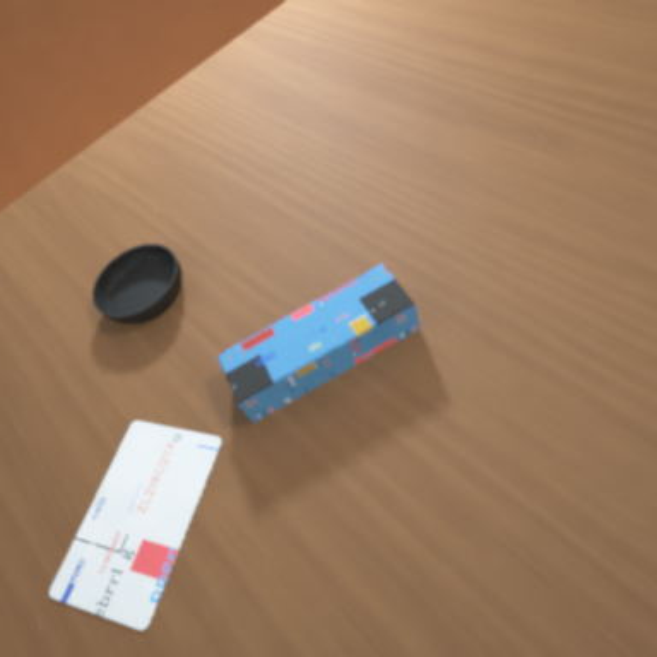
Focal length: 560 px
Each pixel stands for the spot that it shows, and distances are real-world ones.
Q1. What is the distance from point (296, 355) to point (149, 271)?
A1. 137 mm

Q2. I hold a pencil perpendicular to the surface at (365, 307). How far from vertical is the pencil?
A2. 0°

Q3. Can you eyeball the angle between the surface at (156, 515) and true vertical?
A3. 90°

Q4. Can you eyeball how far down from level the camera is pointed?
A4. 53°

